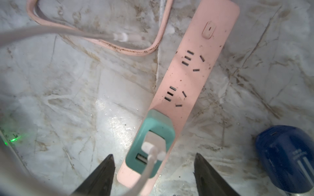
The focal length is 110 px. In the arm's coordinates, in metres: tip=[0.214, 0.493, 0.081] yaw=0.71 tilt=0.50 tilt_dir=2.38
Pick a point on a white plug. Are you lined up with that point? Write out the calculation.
White plug: pixel (149, 145)
Going straight down, the gripper lands at: (157, 137)
Gap right in the picture ~ -0.002 m
Gap up in the picture ~ 0.019 m (as if seen from straight overhead; perspective puts the point's pixel below the landing spot)
Picture right, in the arm's axes = (cos(yaw), sin(yaw)) = (cos(0.71), sin(0.71)) = (0.758, 0.652)
Picture up, in the arm's axes = (-sin(yaw), cos(yaw)) = (-0.652, 0.758)
Move = gap right * picture right + gap up * picture up = -0.002 * (0.758, 0.652) + 0.019 * (-0.652, 0.758) = (-0.014, 0.013) m
New position = tip + move = (0.214, 0.493) + (-0.014, 0.013) = (0.200, 0.506) m
Length of the move = sqrt((-0.014)**2 + 0.013**2) = 0.019 m
Lined up (within 0.02 m)? 0.019 < 0.02, so yes
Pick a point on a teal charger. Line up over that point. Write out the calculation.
Teal charger: pixel (158, 122)
Going straight down, the gripper lands at: (157, 137)
Gap right in the picture ~ 0.003 m
Gap up in the picture ~ 0.032 m
Picture right, in the arm's axes = (cos(yaw), sin(yaw)) = (cos(0.71), sin(0.71)) = (0.758, 0.652)
Picture up, in the arm's axes = (-sin(yaw), cos(yaw)) = (-0.652, 0.758)
Move = gap right * picture right + gap up * picture up = 0.003 * (0.758, 0.652) + 0.032 * (-0.652, 0.758) = (-0.019, 0.026) m
New position = tip + move = (0.214, 0.493) + (-0.019, 0.026) = (0.195, 0.519) m
Length of the move = sqrt((-0.019)**2 + 0.026**2) = 0.032 m
Lined up already (within 0.02 m)? 0.032 >= 0.02, so no
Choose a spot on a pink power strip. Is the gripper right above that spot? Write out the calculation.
Pink power strip: pixel (195, 68)
Going straight down, the gripper lands at: (157, 137)
Gap right in the picture ~ 0.043 m
Gap up in the picture ~ 0.083 m
Picture right, in the arm's axes = (cos(yaw), sin(yaw)) = (cos(0.71), sin(0.71)) = (0.758, 0.652)
Picture up, in the arm's axes = (-sin(yaw), cos(yaw)) = (-0.652, 0.758)
Move = gap right * picture right + gap up * picture up = 0.043 * (0.758, 0.652) + 0.083 * (-0.652, 0.758) = (-0.022, 0.091) m
New position = tip + move = (0.214, 0.493) + (-0.022, 0.091) = (0.192, 0.584) m
Length of the move = sqrt((-0.022)**2 + 0.091**2) = 0.094 m
Lined up (within 0.02 m)? 0.094 >= 0.02, so no
